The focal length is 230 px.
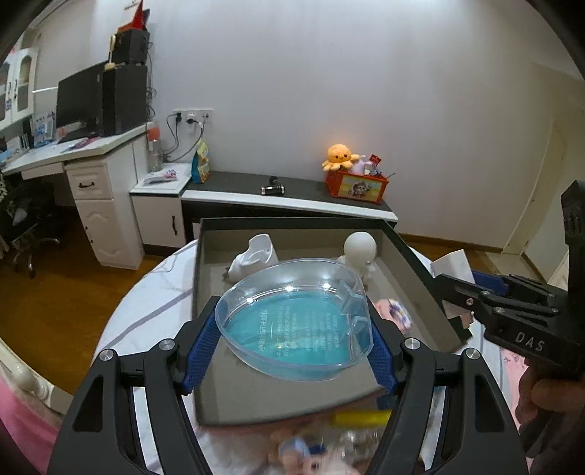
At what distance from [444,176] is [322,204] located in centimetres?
110.6

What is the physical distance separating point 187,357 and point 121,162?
1.13 m

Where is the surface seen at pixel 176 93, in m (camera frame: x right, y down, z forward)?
(-0.628, -0.836, 0.970)

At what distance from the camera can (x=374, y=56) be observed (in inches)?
35.44

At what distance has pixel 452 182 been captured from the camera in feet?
4.63

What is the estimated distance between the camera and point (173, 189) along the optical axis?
985 mm

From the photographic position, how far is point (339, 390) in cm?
17.5

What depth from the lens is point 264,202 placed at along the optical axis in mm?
1063

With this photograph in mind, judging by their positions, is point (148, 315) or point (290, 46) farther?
point (290, 46)

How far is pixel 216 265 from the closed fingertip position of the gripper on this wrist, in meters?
0.17

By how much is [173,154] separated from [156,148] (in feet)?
0.47

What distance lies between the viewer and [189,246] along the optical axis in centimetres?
30.7

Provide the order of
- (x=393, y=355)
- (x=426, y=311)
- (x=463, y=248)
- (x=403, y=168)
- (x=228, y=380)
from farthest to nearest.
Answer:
1. (x=463, y=248)
2. (x=403, y=168)
3. (x=426, y=311)
4. (x=228, y=380)
5. (x=393, y=355)

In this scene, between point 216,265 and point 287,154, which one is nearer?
point 216,265

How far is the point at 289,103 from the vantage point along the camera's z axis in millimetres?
1086

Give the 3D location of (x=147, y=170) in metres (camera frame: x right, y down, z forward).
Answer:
(-0.805, -0.402, 1.073)

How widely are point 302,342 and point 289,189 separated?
3.841 feet

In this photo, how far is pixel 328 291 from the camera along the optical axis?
0.11 meters

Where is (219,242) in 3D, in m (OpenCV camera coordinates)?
(-0.088, 0.002, 0.286)

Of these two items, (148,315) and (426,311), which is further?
(426,311)

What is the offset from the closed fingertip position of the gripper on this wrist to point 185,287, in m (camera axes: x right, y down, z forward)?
(-0.122, 0.021, 0.116)

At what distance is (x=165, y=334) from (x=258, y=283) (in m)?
0.15

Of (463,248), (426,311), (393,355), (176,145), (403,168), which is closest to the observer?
(393,355)

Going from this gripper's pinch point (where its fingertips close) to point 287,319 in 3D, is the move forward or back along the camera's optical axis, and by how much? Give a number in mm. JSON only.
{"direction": "back", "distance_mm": 30}

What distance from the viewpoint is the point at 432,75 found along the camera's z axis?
931mm

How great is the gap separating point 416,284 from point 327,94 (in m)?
1.18

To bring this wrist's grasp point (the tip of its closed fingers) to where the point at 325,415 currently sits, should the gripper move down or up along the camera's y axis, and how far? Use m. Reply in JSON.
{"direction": "down", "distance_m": 0.122}
